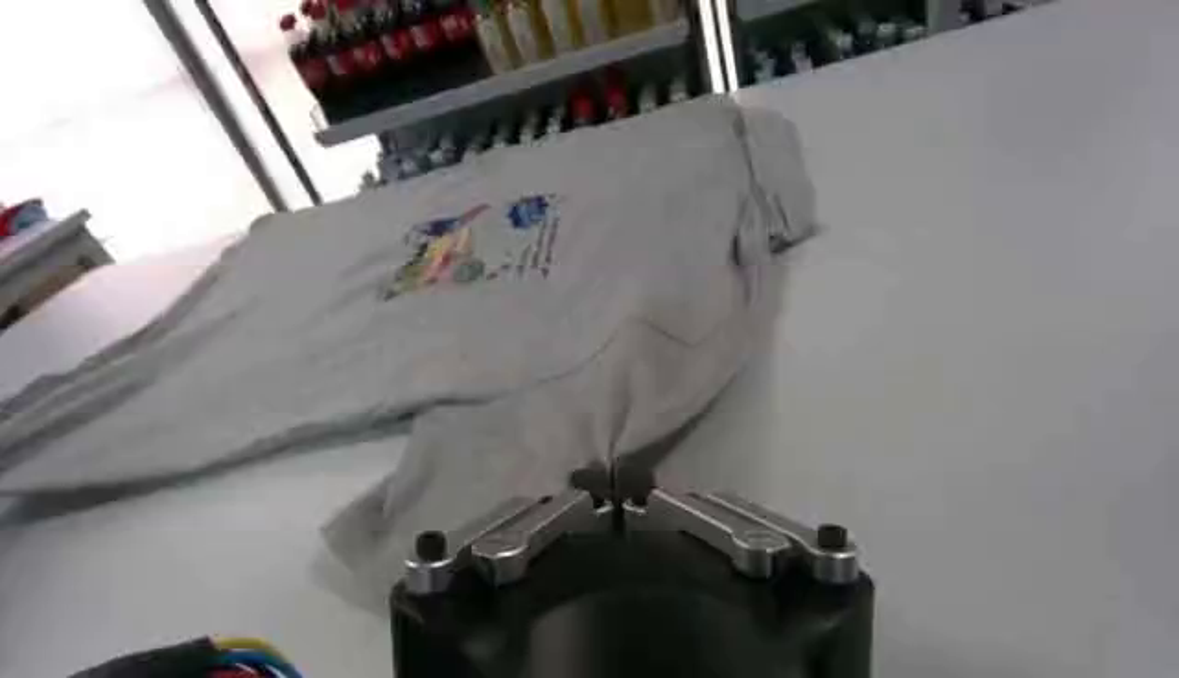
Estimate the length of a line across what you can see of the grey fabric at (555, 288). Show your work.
Real size ≈ 49.3 cm
Edge pixels: (104, 486), (805, 180)
Apparent size = √((805 - 104)² + (486 - 180)²) = 765 px
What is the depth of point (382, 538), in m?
0.271
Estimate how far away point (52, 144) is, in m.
2.215
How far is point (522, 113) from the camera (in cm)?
156.8
